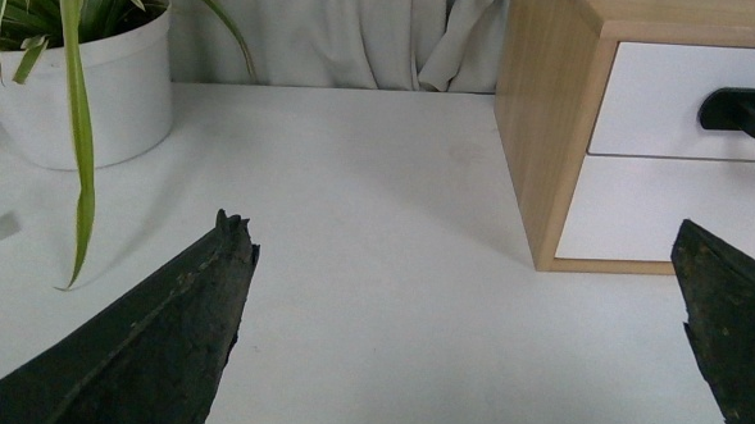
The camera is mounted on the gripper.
- L/R of the potted spider plant near (76,87) w.r.t. gripper: left
- end effector to the potted spider plant near (76,87) axial (centimetres): 25.1
